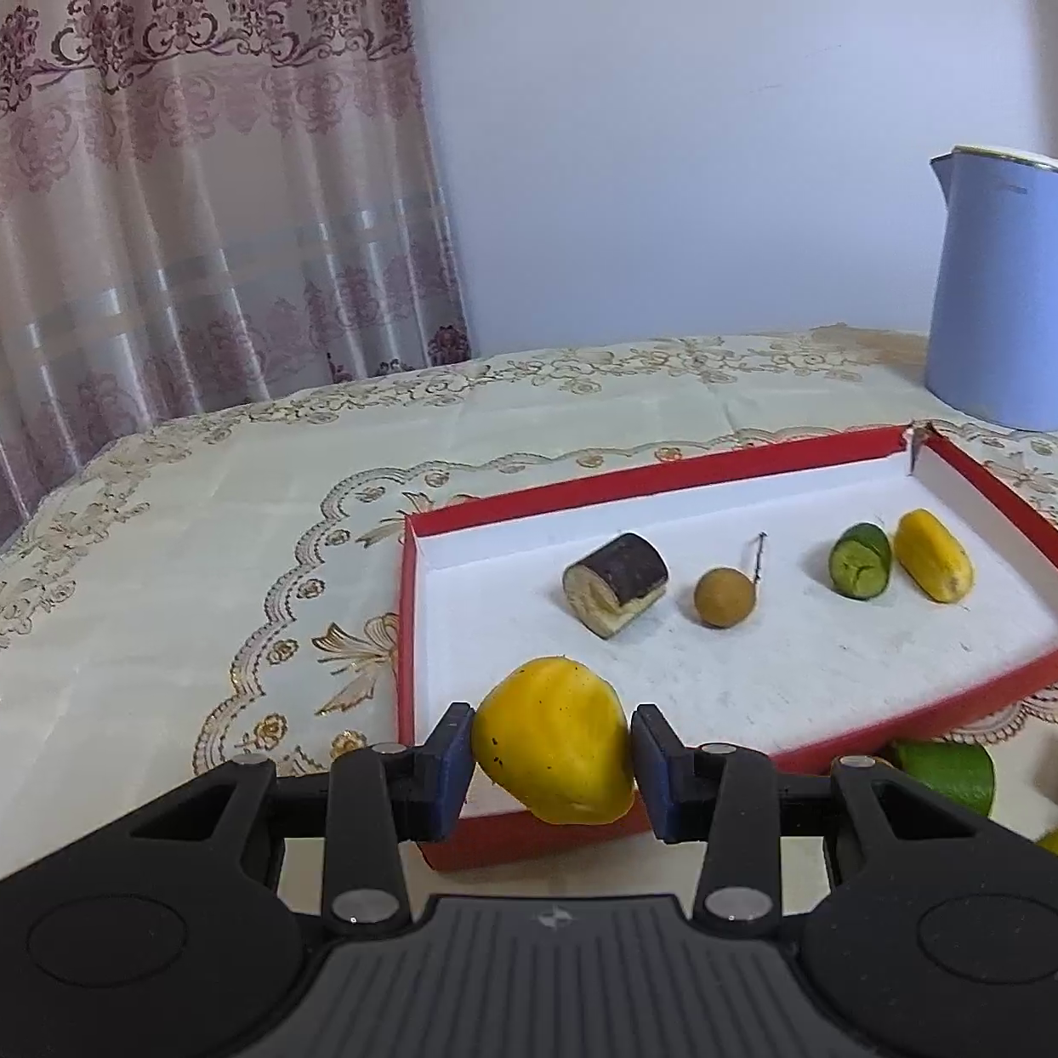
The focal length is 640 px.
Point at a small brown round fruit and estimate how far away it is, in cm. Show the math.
Position in the image: (726, 596)
Endpoints: (725, 567), (725, 628)
Size in the image = 628 - 567 = 61 px
Real size ≈ 2.7 cm
Depth = focal length × real size / size in the image = 640 × 2.7 / 61 = 28.3 cm
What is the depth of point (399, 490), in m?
0.430
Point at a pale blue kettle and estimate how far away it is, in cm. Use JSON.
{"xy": [1015, 347], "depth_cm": 39.1}
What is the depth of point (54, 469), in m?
0.684
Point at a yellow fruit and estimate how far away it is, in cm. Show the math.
Position in the image: (551, 735)
Endpoints: (496, 687), (633, 800)
Size in the image = √((633 - 496)² + (800 - 687)²) = 178 px
Real size ≈ 4.0 cm
Depth = focal length × real size / size in the image = 640 × 4.0 / 178 = 14.4 cm
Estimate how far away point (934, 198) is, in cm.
90.4
